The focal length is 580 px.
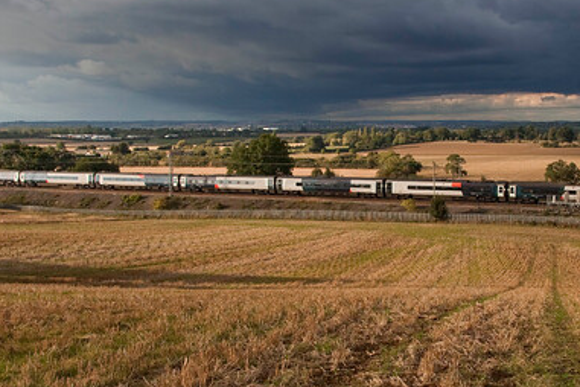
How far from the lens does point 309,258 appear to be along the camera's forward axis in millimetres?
41163

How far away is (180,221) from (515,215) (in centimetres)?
3954

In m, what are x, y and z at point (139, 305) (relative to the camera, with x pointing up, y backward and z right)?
(-3.23, -17.32, -4.22)

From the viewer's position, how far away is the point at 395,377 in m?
10.1

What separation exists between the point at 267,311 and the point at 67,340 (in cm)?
485

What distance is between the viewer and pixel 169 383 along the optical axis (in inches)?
383

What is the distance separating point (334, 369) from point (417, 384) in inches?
64.8

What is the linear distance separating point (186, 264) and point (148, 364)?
27.1 meters

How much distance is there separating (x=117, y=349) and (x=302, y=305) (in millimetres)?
5994

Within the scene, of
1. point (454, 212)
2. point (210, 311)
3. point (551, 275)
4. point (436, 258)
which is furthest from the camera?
point (454, 212)

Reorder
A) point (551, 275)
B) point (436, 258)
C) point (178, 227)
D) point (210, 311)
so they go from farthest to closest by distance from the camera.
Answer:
point (178, 227), point (436, 258), point (551, 275), point (210, 311)

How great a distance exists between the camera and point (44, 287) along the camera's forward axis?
80.4 ft

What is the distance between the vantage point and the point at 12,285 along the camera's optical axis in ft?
82.2

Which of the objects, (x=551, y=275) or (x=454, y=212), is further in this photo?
(x=454, y=212)

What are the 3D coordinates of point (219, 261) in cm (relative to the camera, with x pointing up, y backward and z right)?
(-450, -3912, -441)

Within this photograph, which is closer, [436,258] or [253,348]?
[253,348]

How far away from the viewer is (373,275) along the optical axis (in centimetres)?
3496

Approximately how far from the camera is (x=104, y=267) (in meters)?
35.5

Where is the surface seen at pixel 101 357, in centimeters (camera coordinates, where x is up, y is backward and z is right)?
(-309, -1146, -348)

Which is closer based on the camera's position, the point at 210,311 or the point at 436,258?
the point at 210,311

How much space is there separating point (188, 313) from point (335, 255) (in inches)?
1078

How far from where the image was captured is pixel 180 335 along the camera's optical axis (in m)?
13.3

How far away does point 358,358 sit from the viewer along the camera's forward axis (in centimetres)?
1142
